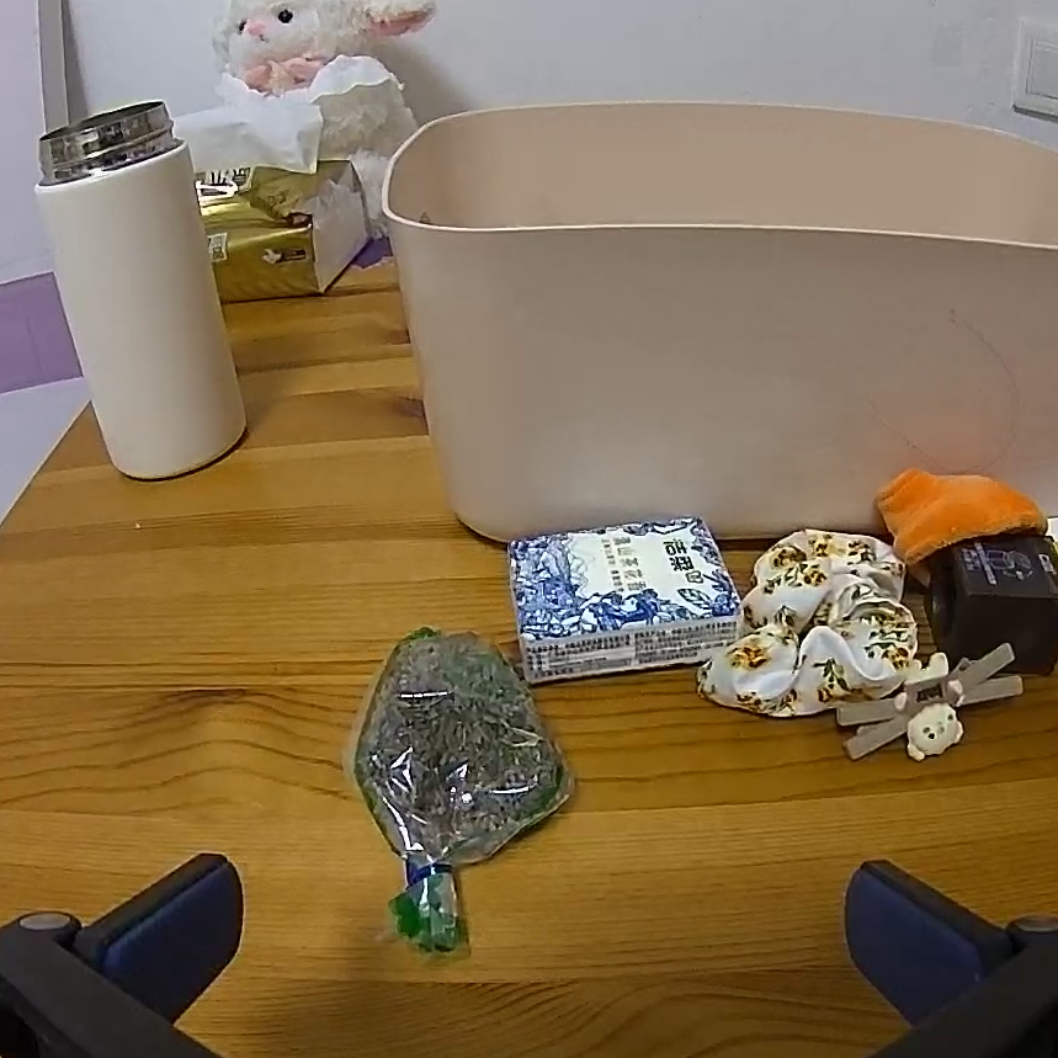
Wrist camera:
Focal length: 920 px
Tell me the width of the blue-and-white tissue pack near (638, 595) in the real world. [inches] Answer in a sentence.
The width of the blue-and-white tissue pack near (638, 595) is 2.4 in.
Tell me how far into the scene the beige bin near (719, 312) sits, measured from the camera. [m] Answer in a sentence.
The distance from the camera to the beige bin near (719, 312) is 0.226 m.
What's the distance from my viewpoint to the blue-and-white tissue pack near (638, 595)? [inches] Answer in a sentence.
Seen from the camera, the blue-and-white tissue pack near (638, 595) lies at a depth of 9.8 in.
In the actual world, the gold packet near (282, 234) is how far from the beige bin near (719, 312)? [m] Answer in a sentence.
The direct distance between the gold packet near (282, 234) and the beige bin near (719, 312) works out to 0.335 m.
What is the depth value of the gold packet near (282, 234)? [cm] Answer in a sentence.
Looking through the camera, the gold packet near (282, 234) is about 46.0 cm away.
